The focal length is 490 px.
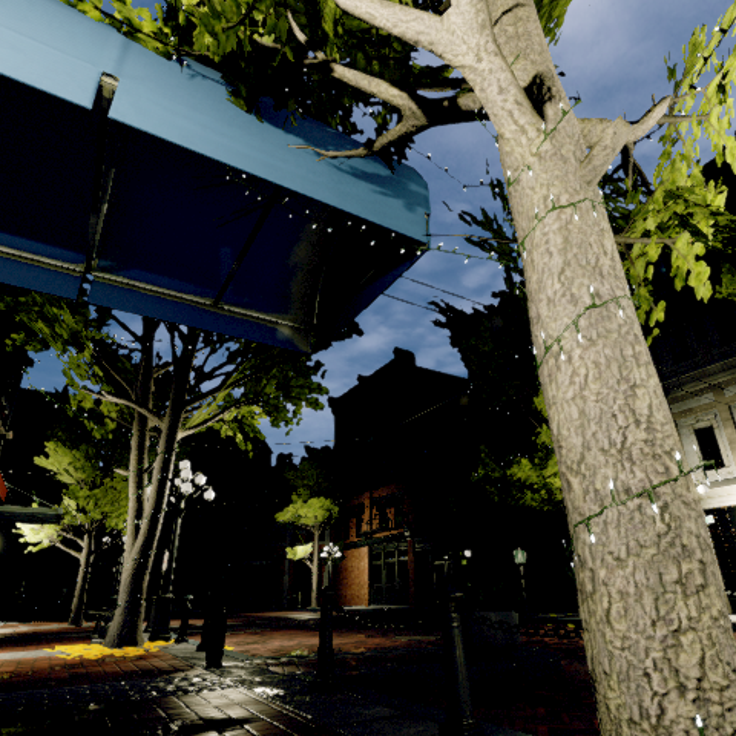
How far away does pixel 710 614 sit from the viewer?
1.04 metres

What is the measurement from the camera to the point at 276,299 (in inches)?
192

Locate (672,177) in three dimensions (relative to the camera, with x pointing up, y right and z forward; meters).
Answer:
(1.17, 1.86, 2.93)

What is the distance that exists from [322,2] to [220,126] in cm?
109

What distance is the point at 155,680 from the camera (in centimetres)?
539

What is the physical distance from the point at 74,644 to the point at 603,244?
12.5 m

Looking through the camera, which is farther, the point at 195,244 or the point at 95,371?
the point at 95,371

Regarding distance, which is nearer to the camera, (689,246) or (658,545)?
(658,545)

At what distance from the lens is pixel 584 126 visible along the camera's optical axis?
2098 mm

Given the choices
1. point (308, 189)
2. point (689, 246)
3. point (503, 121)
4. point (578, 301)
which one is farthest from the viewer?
point (689, 246)

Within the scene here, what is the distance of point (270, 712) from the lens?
3.87 meters

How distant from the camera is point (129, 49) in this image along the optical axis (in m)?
2.67

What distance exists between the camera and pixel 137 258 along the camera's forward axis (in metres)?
4.31

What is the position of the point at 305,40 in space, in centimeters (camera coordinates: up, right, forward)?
(160, -30, 242)

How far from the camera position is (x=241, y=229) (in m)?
4.64

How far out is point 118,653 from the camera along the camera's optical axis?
25.9ft

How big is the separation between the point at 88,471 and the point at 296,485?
16946 mm

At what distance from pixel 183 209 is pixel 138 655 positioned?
7309mm

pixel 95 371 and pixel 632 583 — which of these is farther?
pixel 95 371

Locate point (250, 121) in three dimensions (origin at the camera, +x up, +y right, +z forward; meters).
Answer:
(1.44, -0.68, 2.91)

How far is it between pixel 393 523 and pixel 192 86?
2948 cm

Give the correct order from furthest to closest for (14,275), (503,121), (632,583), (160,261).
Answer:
(160,261) → (14,275) → (503,121) → (632,583)

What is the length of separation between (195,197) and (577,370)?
13.1ft
